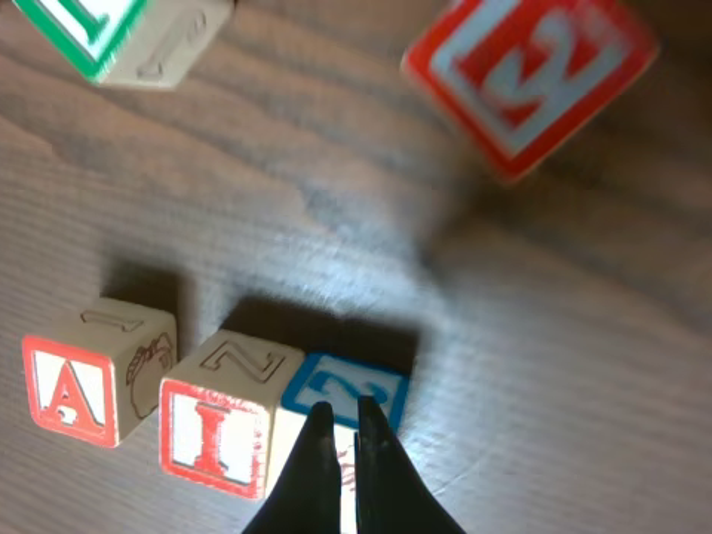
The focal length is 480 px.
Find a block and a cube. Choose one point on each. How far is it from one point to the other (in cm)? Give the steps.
Block: pixel (101, 358), depth ~ 12.4 cm
Cube: pixel (334, 380), depth ~ 12.7 cm
Offset in the image plane ~ 6.1 cm
Depth offset = 12.7 - 12.4 = 0.3 cm
Straight-line distance = sqrt(offset in the image plane**2 + depth offset**2) = sqrt(6.1**2 + 0.3**2) = 6.1 cm
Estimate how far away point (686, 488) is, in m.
0.123
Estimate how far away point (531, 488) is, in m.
0.135
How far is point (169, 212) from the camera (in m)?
0.141
